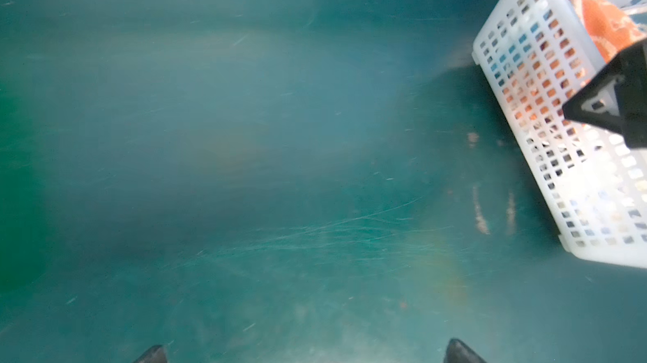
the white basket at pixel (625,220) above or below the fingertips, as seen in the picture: above
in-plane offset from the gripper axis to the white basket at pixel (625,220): right: 12 inches, then down: 2 inches
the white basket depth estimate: 10 inches
